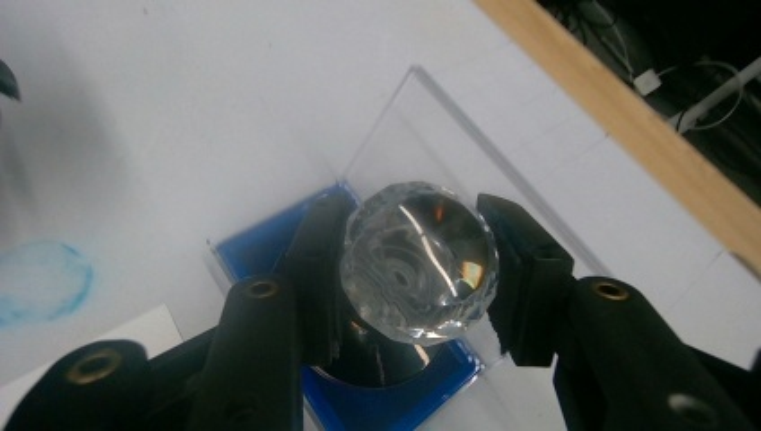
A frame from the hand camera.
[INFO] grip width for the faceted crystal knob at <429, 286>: 3.4 cm
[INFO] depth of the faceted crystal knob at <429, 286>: 8.3 cm
